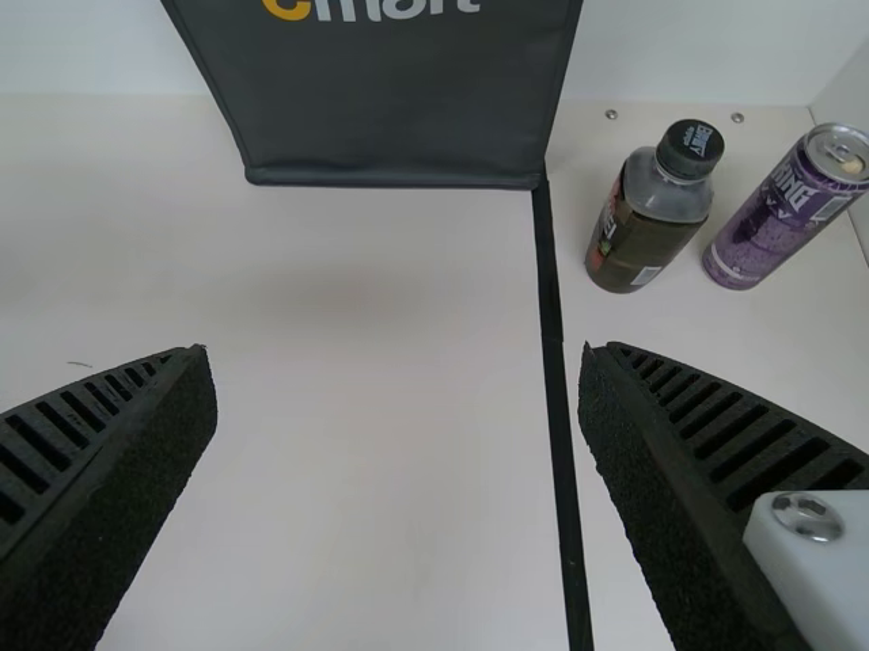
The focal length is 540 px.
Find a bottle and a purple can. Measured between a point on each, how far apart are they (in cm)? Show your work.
Bottle: at (652, 210), depth ~ 38.6 cm
Purple can: at (790, 208), depth ~ 39.5 cm
Gap in the image plane ~ 10.9 cm
Depth gap = 39.5 - 38.6 = 0.9 cm
Straight-line distance = sqrt(gap in the image plane**2 + depth gap**2) = sqrt(10.9**2 + 0.9**2) = 10.9 cm
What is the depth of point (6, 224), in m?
0.52
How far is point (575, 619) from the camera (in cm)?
38.1
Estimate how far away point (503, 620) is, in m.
0.38
